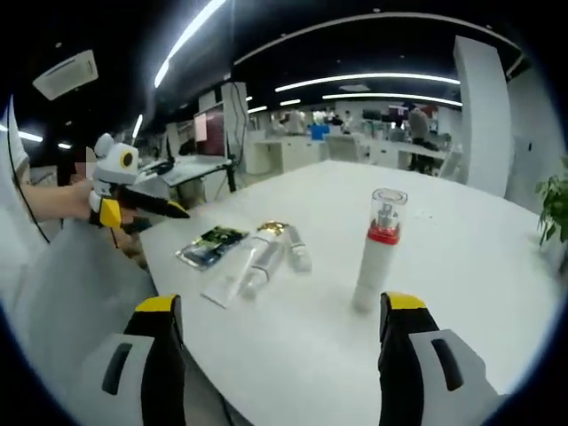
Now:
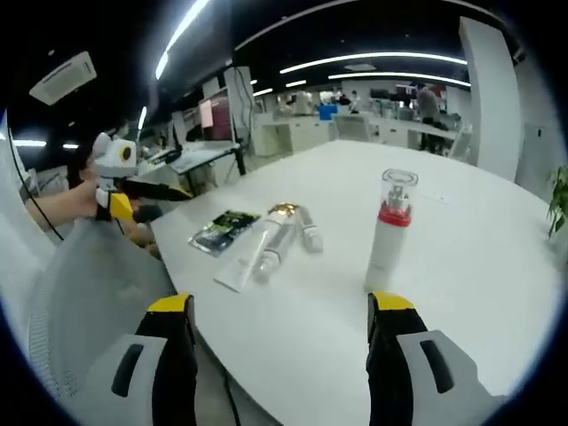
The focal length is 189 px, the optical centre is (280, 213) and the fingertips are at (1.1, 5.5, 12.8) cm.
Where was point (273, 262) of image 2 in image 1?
[260, 279]
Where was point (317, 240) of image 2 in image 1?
[305, 258]
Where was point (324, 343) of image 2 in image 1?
[311, 360]
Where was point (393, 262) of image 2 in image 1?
[382, 279]
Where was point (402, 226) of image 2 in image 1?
[391, 244]
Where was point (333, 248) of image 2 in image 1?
[321, 268]
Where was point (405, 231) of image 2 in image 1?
[394, 248]
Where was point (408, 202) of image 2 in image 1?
[397, 220]
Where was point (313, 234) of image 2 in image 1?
[301, 253]
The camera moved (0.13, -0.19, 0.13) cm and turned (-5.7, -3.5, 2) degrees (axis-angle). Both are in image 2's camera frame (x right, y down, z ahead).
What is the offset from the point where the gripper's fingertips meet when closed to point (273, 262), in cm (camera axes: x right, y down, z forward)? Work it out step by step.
Same point in image 1: (260, 279)
Lens distortion: small
Corrected for the turn = (260, 279) rotated by (5.7, 3.5, -2) degrees = (274, 259)
Disparity in y = 259 - 262 = -3 px, too small to triangulate
Estimated depth ≈ 30.1 cm
Right of the camera ≈ -1.3 cm
Down from the camera ≈ 8.0 cm
Offset = (right, down, depth) - fingertips = (-1.3, 8.0, 30.1) - (1.1, 5.5, 12.8) = (-2.4, 2.5, 17.3) cm
If I closed now, would that point be between the fingertips? no
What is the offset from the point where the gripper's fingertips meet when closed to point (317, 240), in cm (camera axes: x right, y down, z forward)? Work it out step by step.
Same point in image 1: (305, 258)
Lens distortion: small
Corrected for the turn = (305, 258) rotated by (5.7, 3.5, -2) degrees = (318, 238)
Disparity in y = 238 - 240 = -2 px, too small to triangulate
Estimated depth ≈ 32.4 cm
Right of the camera = (x - centre x) × depth / focal length = (317 - 280) × 32.4 / 189 = 6.3 cm
Down from the camera = (y - centre y) × depth / focal length = (240 - 213) × 32.4 / 189 = 4.6 cm
Offset = (right, down, depth) - fingertips = (6.3, 4.6, 32.4) - (1.1, 5.5, 12.8) = (5.2, -0.9, 19.6) cm
If I closed now, would that point be between the fingertips? no
